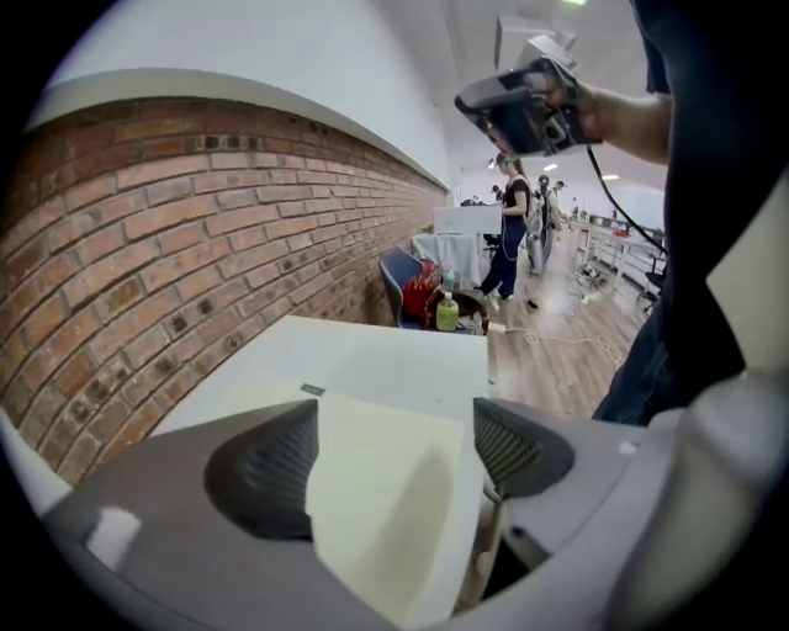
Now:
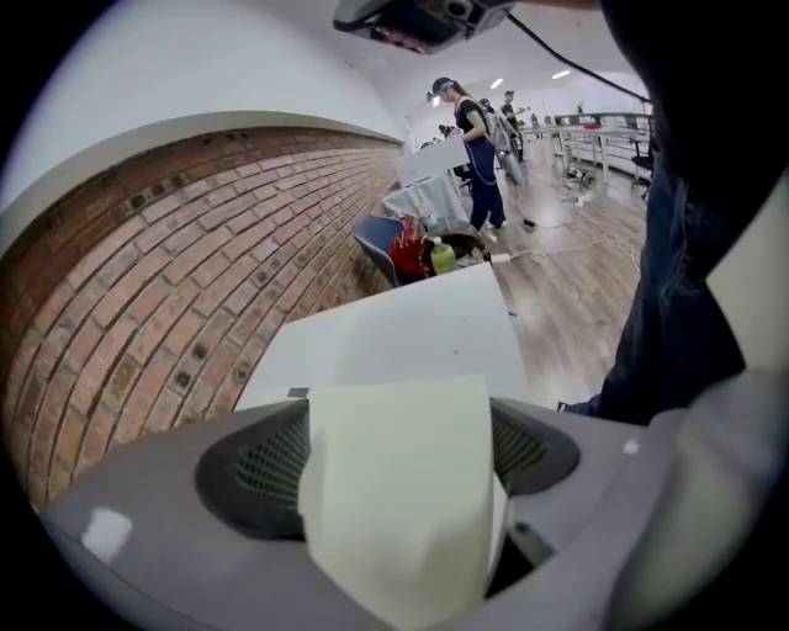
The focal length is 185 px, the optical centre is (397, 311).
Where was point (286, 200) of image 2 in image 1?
[335, 206]
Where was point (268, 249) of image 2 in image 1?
[302, 243]
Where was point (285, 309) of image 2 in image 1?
[294, 302]
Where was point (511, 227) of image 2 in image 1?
[515, 302]
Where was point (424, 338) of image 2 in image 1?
[417, 380]
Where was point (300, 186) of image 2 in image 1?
[350, 198]
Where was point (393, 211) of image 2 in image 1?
[418, 250]
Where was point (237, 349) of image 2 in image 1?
[239, 319]
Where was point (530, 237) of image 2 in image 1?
[529, 317]
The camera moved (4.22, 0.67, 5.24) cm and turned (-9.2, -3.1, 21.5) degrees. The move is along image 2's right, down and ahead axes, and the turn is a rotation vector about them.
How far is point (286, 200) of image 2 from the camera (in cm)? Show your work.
Same point in image 1: (335, 206)
Lens distortion: too large to triangulate
Depth ≈ 64.1 cm
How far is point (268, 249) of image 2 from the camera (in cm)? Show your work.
Same point in image 1: (302, 243)
Lens distortion: too large to triangulate
Depth ≈ 54.8 cm
